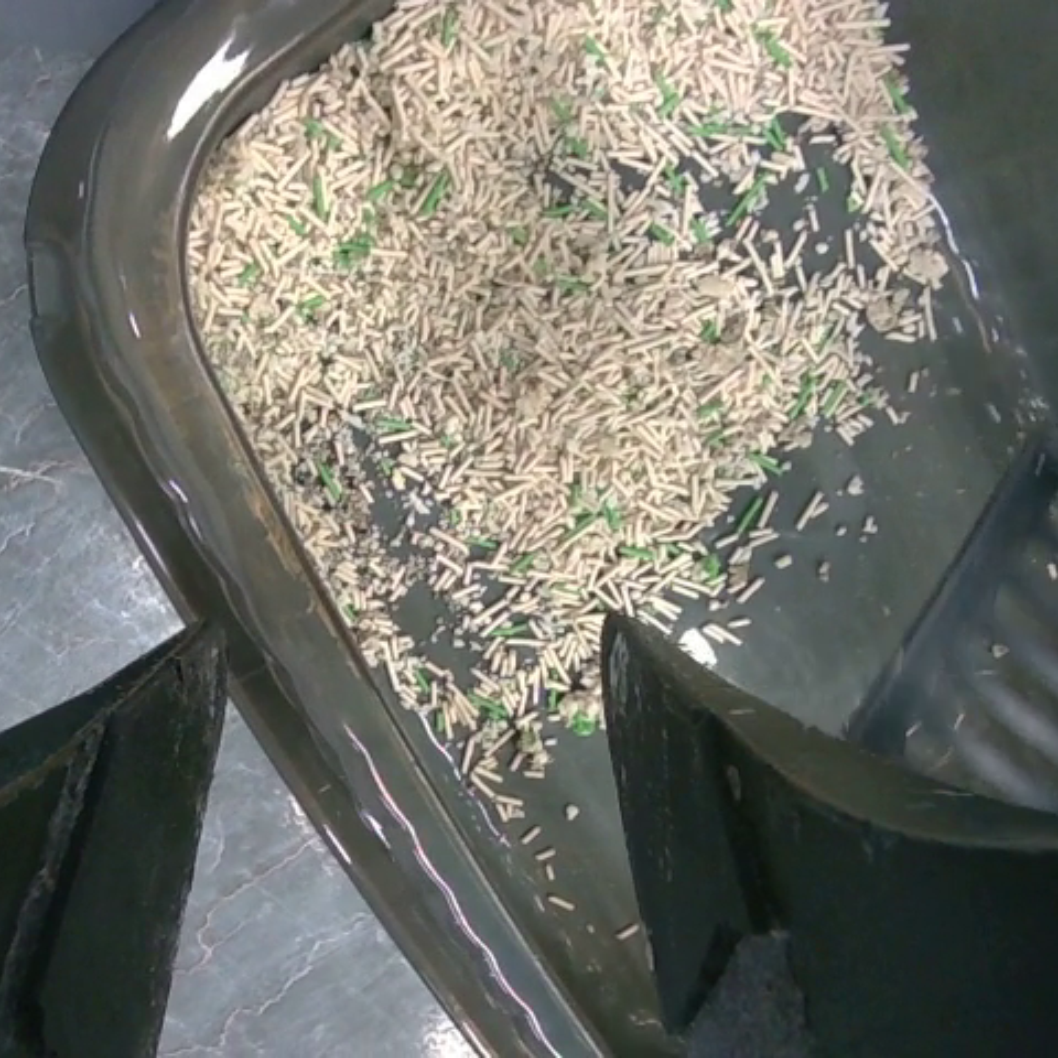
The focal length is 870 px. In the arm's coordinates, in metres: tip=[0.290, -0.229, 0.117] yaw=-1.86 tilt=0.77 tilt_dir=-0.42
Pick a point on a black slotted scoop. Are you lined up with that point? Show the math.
Black slotted scoop: at (995, 695)
Where the gripper would land, going straight down: (370, 561)
Error right in the image ≈ 0.209 m
Error up in the image ≈ -0.050 m
Image right, in the arm's axes = (cos(yaw), sin(yaw)) = (cos(-1.86), sin(-1.86)) = (-0.285, -0.958)
Image up, in the arm's axes = (-sin(yaw), cos(yaw)) = (0.958, -0.285)
Move = error right × image right + error up × image up = 0.209 × (-0.285, -0.958) + (-0.050) × (0.958, -0.285) = (-0.107, -0.186) m
Goal = tip + move = (0.290, -0.229) + (-0.107, -0.186) = (0.183, -0.415) m
Length of the move = √((-0.107)² + (-0.186)²) = 0.215 m
Lined up (within 0.02 m)? 0.215 ≥ 0.02, so no
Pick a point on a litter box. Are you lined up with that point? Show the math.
Litter box: at (1010, 78)
Where the gripper would land, going straight down: (370, 561)
Error right in the image ≈ 0.168 m
Error up in the image ≈ 0.129 m
Image right, in the arm's axes = (cos(yaw), sin(yaw)) = (cos(-1.86), sin(-1.86)) = (-0.285, -0.958)
Image up, in the arm's axes = (-sin(yaw), cos(yaw)) = (0.958, -0.285)
Move = error right × image right + error up × image up = 0.168 × (-0.285, -0.958) + 0.129 × (0.958, -0.285) = (0.076, -0.198) m
Goal = tip + move = (0.290, -0.229) + (0.076, -0.198) = (0.366, -0.427) m
Length of the move = √(0.076² + (-0.198)²) = 0.212 m
Lined up (within 0.02 m)? 0.212 ≥ 0.02, so no
